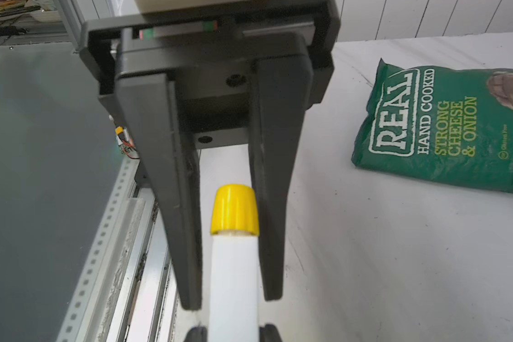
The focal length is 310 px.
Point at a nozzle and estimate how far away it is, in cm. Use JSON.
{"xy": [234, 209], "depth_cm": 9.4}
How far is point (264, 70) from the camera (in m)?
0.106
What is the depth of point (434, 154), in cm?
35.9
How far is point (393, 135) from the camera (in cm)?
39.3
